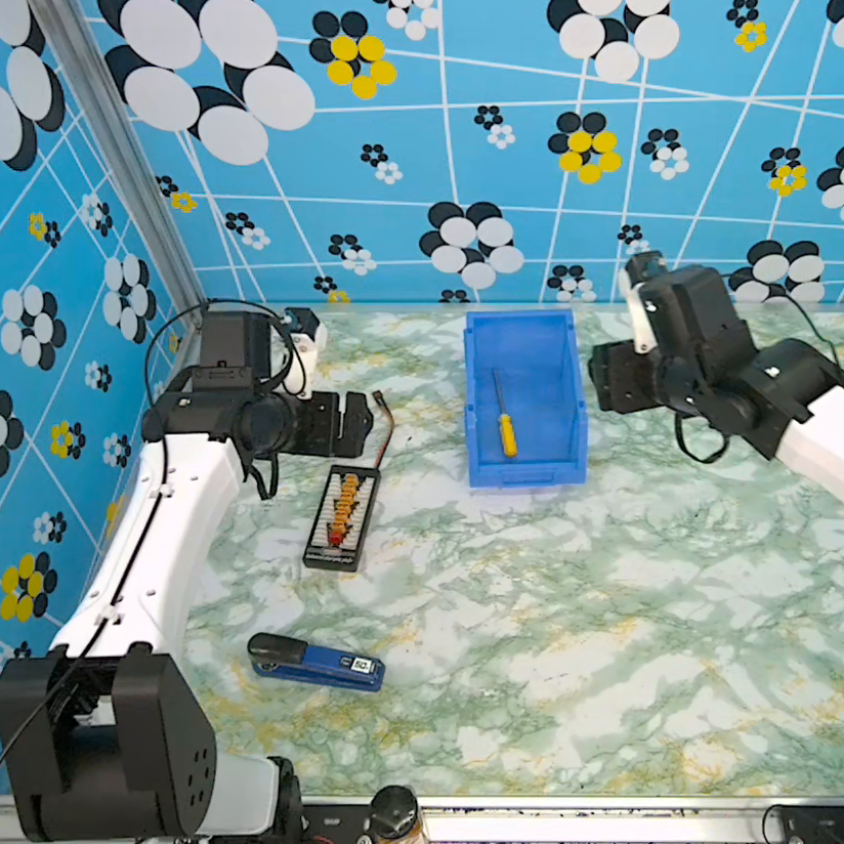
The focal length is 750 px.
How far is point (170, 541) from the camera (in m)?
0.487
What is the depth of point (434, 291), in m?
1.247
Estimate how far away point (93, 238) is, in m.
0.990
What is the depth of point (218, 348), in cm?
63.5
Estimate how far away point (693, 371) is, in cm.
61.2
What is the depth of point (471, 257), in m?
1.202
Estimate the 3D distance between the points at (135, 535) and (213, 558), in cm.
50.0
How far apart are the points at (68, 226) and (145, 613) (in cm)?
67.1
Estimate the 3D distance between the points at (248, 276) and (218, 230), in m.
0.091
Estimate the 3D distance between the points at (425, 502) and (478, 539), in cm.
9.2
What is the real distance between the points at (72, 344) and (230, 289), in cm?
32.6
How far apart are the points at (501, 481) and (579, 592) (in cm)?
16.9
